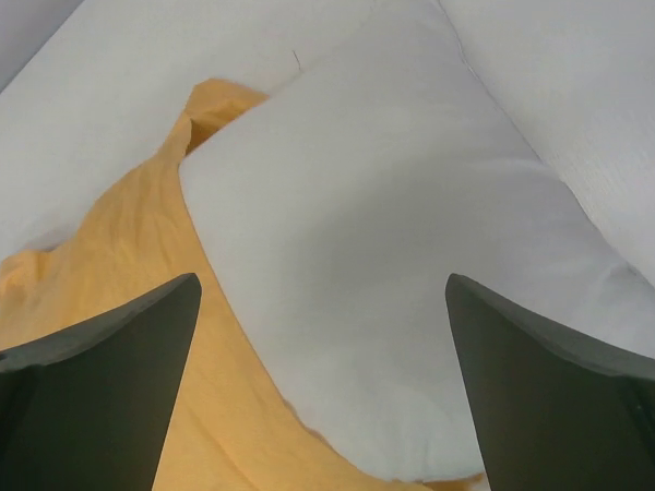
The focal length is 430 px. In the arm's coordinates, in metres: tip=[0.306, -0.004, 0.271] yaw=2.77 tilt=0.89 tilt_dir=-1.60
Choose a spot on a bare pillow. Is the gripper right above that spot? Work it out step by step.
Bare pillow: pixel (399, 251)
Spot straight below the gripper: (390, 254)
Error right in the picture ≈ 0.004 m
Error up in the picture ≈ 0.001 m
Picture right, in the arm's axes = (cos(yaw), sin(yaw)) = (cos(2.77), sin(2.77)) = (-0.932, 0.363)
Picture up, in the arm's axes = (-sin(yaw), cos(yaw)) = (-0.363, -0.932)
Move = error right · picture right + error up · picture up = 0.004 · (-0.932, 0.363) + 0.001 · (-0.363, -0.932) = (-0.004, 0.001) m
Goal = tip + move = (0.306, -0.004) + (-0.004, 0.001) = (0.302, -0.003) m
Length of the move = √((-0.004)² + 0.001²) = 0.004 m
Lined up (within 0.02 m)? 0.004 < 0.02, so yes
